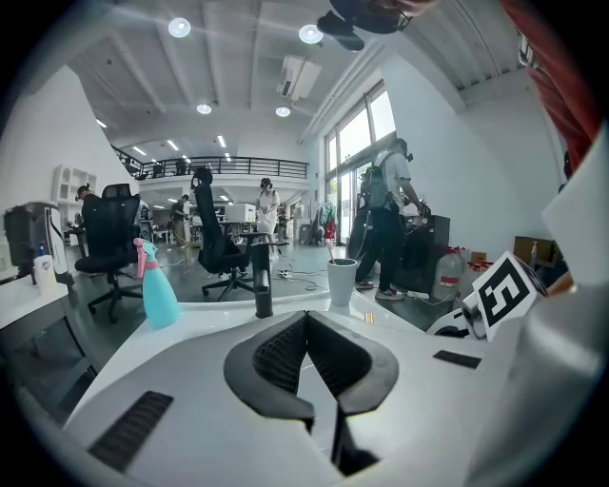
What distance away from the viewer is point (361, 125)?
3.440m

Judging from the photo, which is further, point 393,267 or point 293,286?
point 293,286

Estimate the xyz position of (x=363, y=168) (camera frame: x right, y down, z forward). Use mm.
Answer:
(1640, -2024, 3615)

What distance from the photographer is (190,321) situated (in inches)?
10.29

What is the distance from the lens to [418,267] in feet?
4.673

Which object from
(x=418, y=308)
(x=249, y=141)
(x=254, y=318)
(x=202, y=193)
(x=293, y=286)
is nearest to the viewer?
(x=254, y=318)

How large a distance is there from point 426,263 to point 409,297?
0.425 m

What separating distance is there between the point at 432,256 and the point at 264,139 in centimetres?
687.4

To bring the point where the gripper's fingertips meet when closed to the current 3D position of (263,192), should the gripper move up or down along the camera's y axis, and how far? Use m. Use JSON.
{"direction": "up", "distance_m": 1.039}

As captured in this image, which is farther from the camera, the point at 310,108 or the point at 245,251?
the point at 310,108

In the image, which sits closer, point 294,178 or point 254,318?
point 254,318

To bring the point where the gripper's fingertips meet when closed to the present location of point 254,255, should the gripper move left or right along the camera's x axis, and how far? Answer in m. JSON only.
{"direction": "left", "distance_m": 0.119}

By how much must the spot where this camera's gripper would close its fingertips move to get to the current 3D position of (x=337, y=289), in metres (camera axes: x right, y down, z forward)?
(0.080, 0.079, 0.267)

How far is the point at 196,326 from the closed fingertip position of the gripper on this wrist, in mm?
319

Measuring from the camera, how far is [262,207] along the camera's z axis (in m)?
2.761

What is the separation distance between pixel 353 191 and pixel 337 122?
9.634 feet

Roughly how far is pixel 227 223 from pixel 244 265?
0.624 metres

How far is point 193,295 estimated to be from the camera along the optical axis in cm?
126.9

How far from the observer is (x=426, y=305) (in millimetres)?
1167

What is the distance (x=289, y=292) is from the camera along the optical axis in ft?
5.034

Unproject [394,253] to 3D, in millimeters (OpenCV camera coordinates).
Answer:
(916, 126, 1341)

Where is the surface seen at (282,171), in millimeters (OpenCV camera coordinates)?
(-994, -3030, 5873)

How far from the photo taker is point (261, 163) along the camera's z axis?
5.507 meters

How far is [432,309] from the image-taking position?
107.6cm

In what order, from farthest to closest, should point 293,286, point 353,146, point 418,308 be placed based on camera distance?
point 353,146
point 293,286
point 418,308

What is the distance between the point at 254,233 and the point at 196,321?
91.8 centimetres

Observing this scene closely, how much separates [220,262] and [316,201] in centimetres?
520.5
